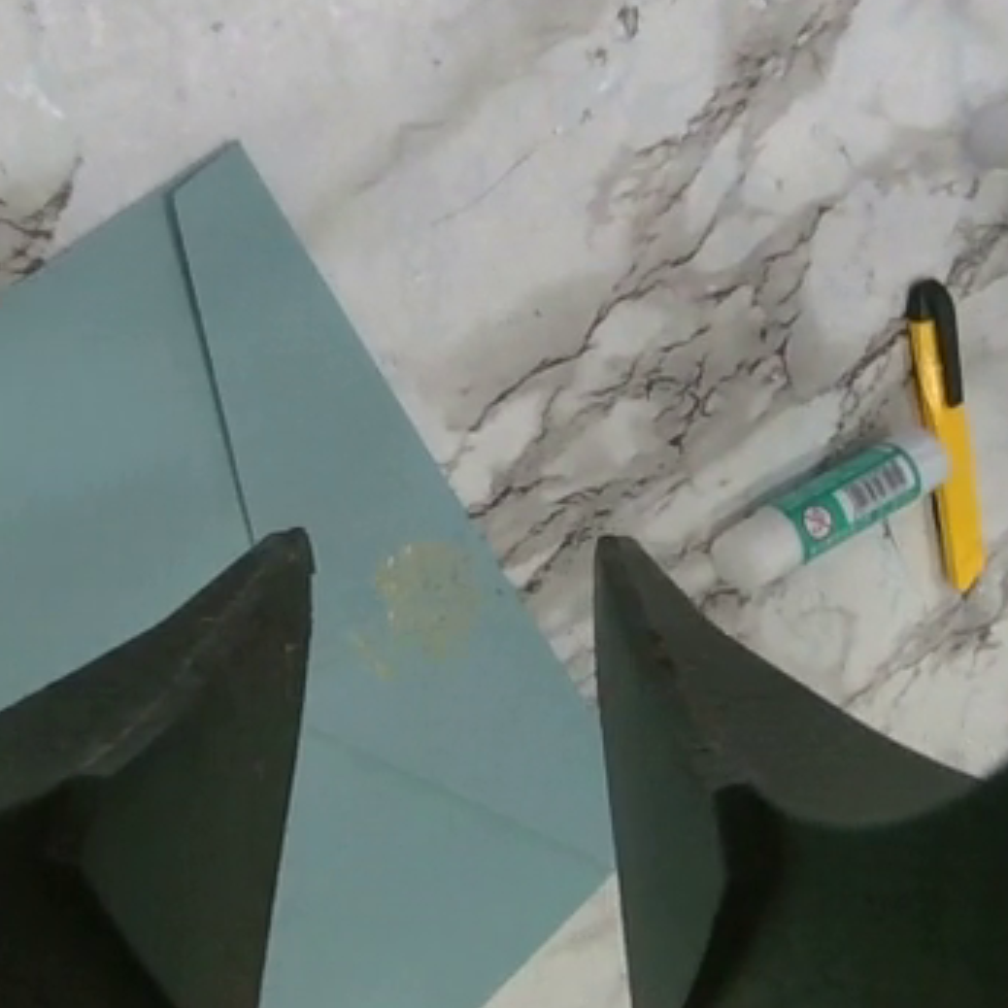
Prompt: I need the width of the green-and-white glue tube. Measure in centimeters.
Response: Around 2 cm.

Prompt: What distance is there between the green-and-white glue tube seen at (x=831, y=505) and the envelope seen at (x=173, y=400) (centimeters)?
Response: Around 18 cm.

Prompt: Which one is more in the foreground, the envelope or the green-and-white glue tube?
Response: The envelope.

